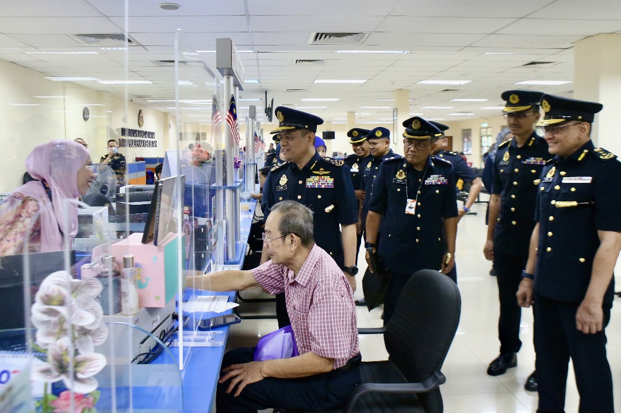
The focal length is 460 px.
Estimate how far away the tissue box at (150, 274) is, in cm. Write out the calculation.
Edge pixels: (140, 233), (140, 307)
True size ≈ 21.4 cm
Size in pixels = 307 - 233 = 74 px
Distance from the camera = focal length · true size / size in pixels = 460 · 21.4 / 74 = 133.0 cm
